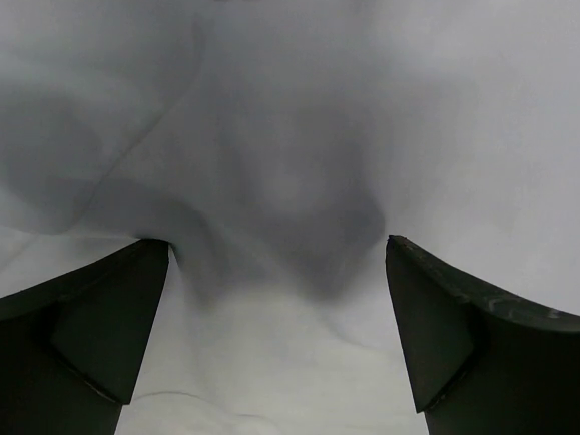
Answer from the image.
Input: I need the distance from the fingertips to the white cloth at pixel (420, 96).
Output: ~0.07 metres
